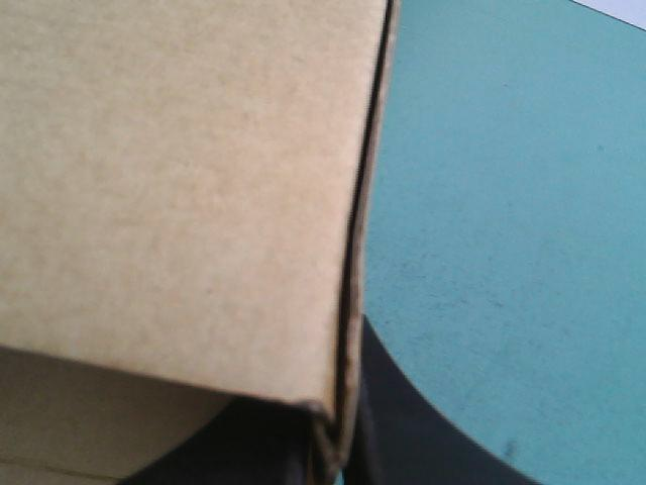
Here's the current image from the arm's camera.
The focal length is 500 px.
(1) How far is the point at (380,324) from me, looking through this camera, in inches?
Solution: Somewhere near 11.0 inches.
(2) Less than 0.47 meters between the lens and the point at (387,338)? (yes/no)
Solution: Yes
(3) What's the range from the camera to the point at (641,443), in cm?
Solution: 26.7 centimeters, roughly.
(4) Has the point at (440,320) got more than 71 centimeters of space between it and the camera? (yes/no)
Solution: No
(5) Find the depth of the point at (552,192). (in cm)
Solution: It's 33.2 centimeters away.
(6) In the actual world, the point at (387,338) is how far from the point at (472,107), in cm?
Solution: Just about 18.1 centimeters.
